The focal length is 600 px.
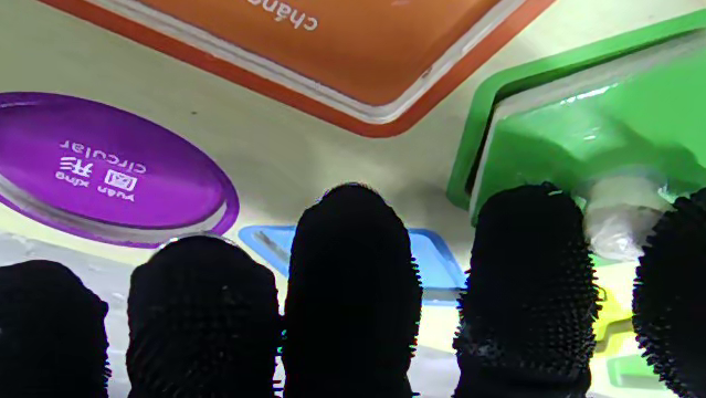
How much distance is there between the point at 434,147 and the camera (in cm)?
9.6

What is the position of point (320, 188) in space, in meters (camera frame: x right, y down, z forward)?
(-0.006, -0.001, 0.108)

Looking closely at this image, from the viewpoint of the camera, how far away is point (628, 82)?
80mm

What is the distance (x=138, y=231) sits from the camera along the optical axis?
0.129 meters

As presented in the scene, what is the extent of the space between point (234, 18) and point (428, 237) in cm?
6.0

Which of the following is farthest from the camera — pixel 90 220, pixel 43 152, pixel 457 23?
pixel 90 220

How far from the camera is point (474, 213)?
110mm

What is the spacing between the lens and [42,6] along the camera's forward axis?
0.250 ft

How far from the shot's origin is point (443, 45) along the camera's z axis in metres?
0.081

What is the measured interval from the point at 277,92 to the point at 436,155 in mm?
27

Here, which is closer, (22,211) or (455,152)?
(455,152)

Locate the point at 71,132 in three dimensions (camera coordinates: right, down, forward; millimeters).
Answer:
(-46, -11, 99)

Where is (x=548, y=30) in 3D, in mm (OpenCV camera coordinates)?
(23, -19, 75)

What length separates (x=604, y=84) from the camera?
3.16 inches

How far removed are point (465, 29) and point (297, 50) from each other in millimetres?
22

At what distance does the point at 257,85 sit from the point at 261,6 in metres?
0.012

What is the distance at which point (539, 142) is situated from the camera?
91 mm

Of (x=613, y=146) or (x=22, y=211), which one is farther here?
(x=22, y=211)

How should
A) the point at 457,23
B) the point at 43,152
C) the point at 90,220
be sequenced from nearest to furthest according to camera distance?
the point at 457,23 < the point at 43,152 < the point at 90,220

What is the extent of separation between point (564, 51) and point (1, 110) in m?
0.082

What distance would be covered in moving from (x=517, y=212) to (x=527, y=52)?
23 millimetres

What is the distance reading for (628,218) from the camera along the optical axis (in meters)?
0.096

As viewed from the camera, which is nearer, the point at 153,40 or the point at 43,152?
the point at 153,40
